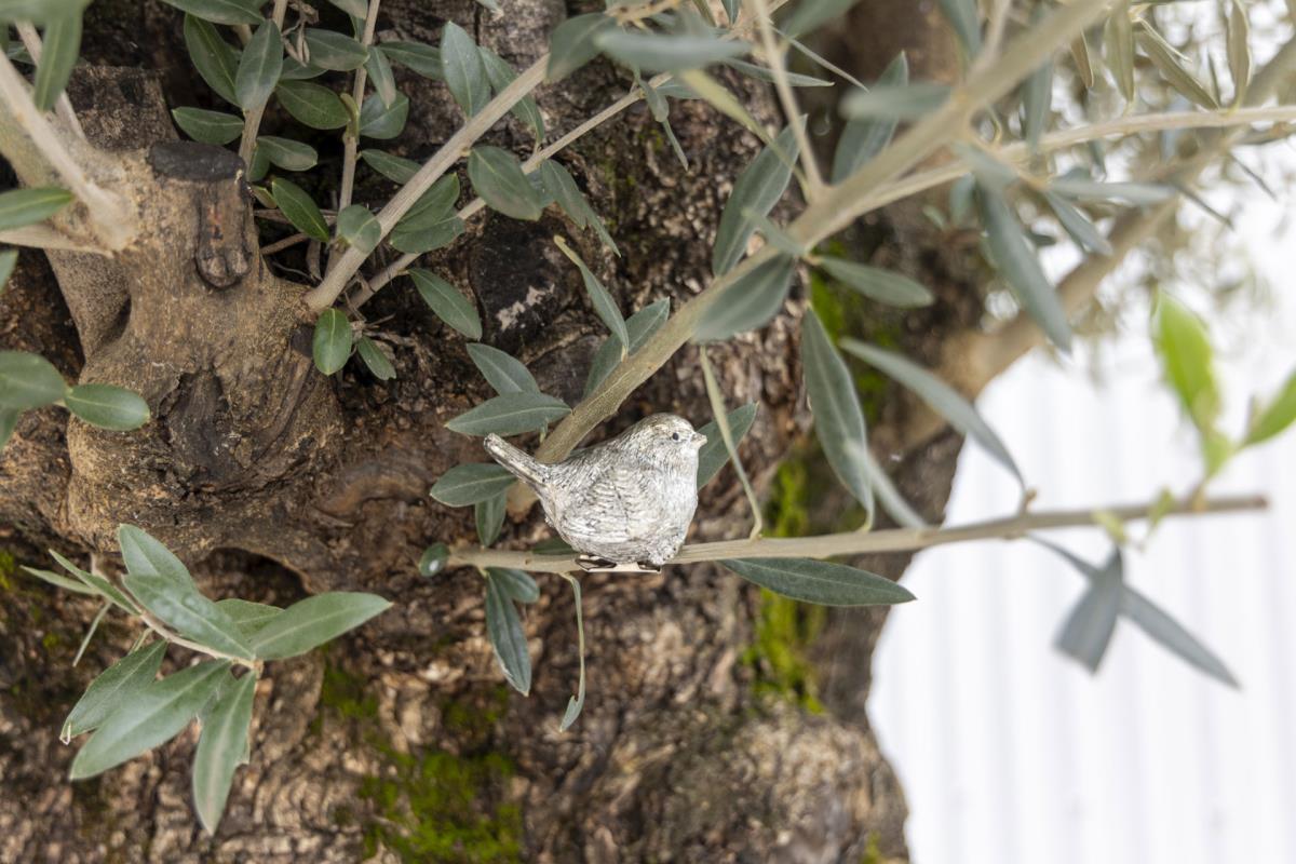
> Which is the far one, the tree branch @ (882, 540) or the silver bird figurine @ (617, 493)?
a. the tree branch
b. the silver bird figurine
b.
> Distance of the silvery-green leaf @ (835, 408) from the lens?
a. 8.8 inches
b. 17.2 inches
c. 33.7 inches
b.
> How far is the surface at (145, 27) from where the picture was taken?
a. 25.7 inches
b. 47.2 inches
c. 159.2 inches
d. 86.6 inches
a.
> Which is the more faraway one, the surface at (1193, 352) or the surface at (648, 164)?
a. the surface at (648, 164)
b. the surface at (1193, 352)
a.
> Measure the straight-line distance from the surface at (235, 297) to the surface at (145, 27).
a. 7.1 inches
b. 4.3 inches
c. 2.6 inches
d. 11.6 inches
a.
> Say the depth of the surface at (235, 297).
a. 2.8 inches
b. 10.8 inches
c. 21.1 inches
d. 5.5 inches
c.
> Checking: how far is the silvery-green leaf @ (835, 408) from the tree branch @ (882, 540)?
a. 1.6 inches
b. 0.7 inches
a.
